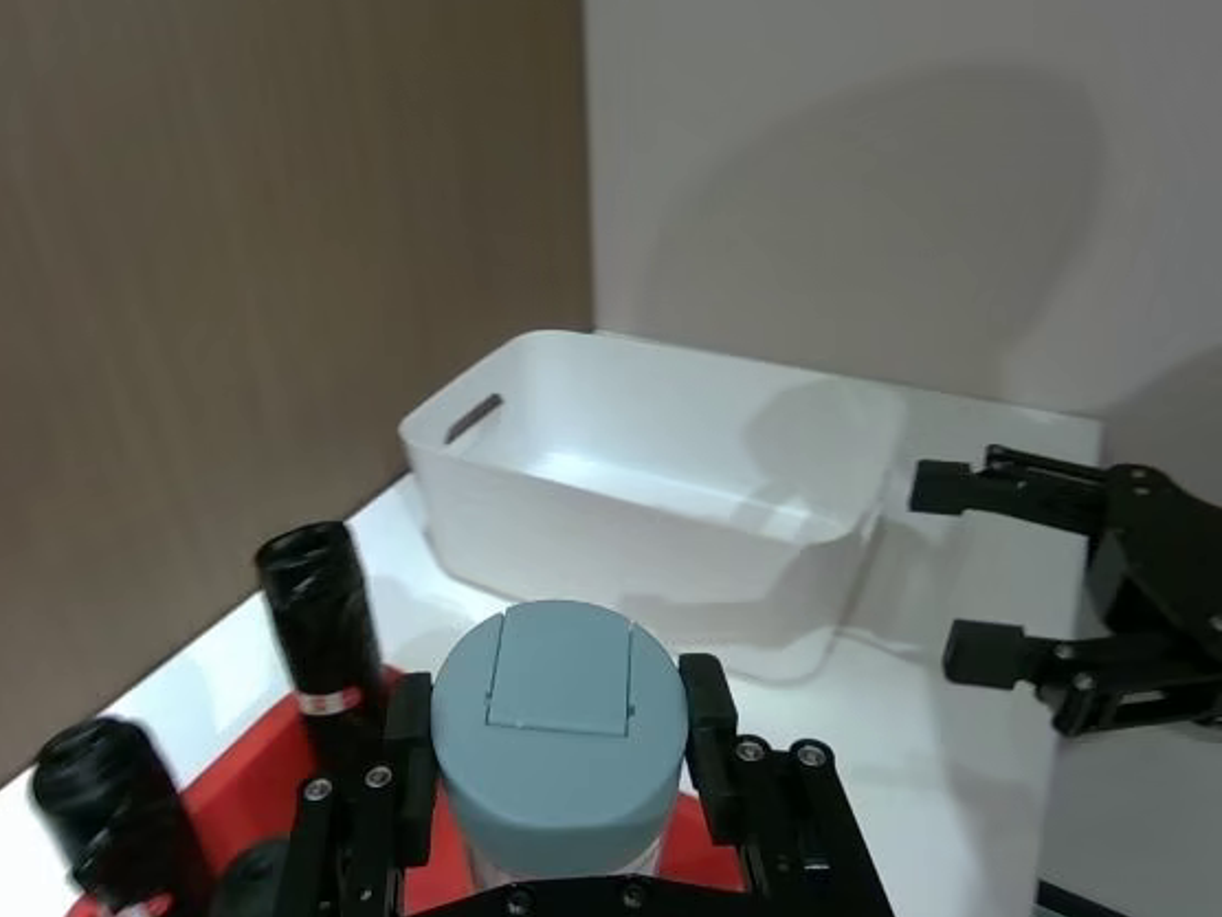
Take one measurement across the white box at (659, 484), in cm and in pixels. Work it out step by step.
True span ≈ 30.1 cm
Opposite edges: (414, 411), (867, 546)
Span in the image = √((867 - 414)² + (546 - 411)²) = 473 px
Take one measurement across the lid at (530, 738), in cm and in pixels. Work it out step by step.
True span ≈ 4.8 cm
Opposite edges: (434, 738), (684, 738)
Span in the image = 684 - 434 = 250 px
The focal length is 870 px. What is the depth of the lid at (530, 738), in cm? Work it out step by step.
Distance from the camera = focal length × true span / span in the image = 870 × 4.8 / 250 = 16.7 cm
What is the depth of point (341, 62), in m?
0.587
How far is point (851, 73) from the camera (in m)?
0.724
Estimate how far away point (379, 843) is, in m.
0.150
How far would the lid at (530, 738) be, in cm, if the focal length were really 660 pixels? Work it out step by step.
Distance from the camera = focal length × true span / span in the image = 660 × 4.8 / 250 = 12.7 cm
